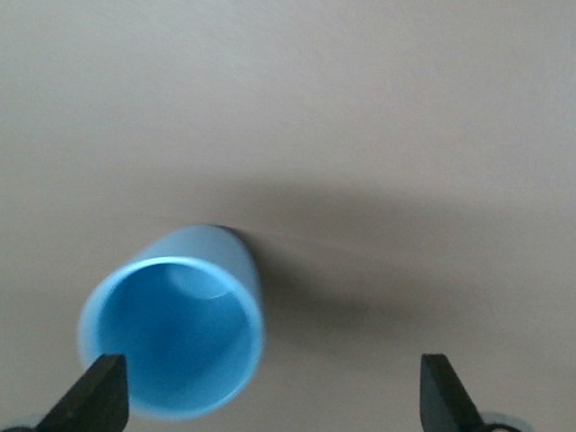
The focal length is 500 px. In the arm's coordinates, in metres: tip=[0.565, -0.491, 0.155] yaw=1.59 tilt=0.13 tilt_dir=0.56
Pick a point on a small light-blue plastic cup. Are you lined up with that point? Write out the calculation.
Small light-blue plastic cup: at (180, 311)
Where the gripper would land: (273, 223)
Error right in the picture ~ -0.057 m
Error up in the picture ~ -0.044 m
Picture right, in the arm's axes = (cos(yaw), sin(yaw)) = (cos(1.59), sin(1.59)) = (-0.019, 1.000)
Picture up, in the arm's axes = (-sin(yaw), cos(yaw)) = (-1.000, -0.019)
Move = error right * picture right + error up * picture up = -0.057 * (-0.019, 1.000) + (-0.044) * (-1.000, -0.019) = (0.045, -0.056) m
Target = tip + move = (0.565, -0.491) + (0.045, -0.056) = (0.610, -0.547) m
Distance to move = sqrt(0.045**2 + (-0.056)**2) = 0.072 m
Lined up (within 0.02 m)? 0.072 >= 0.02, so no
